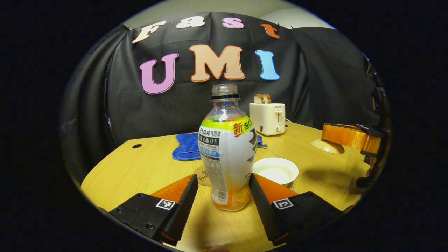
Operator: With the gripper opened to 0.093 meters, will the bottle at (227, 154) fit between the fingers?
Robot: yes
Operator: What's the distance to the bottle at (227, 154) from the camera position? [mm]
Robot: 93 millimeters
